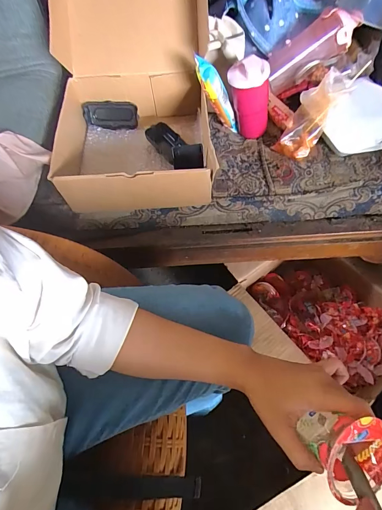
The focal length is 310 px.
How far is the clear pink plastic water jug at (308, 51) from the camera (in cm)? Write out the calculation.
Edges: (270, 88), (359, 19)
True size: about 24.3 cm
Size in pixels = sqrt((359 - 270)^2 + (88 - 19)^2) = 113 px
Distance = focal length * true size / size in pixels = 310 * 24.3 / 113 = 66.7 cm
